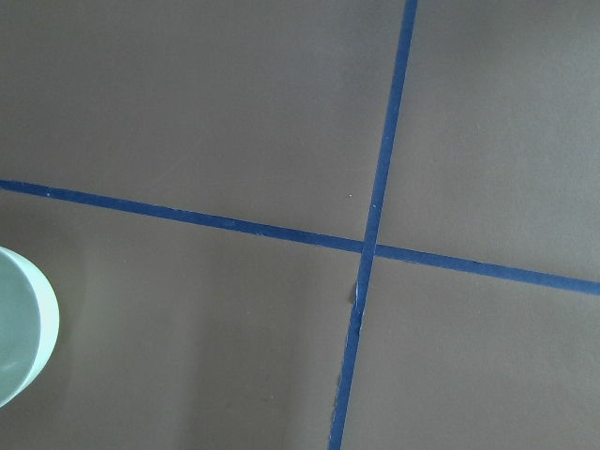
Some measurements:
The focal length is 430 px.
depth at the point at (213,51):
387 mm
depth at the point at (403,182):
365 mm
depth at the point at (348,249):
365 mm
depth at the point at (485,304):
353 mm
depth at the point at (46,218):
388 mm
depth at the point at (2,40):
404 mm
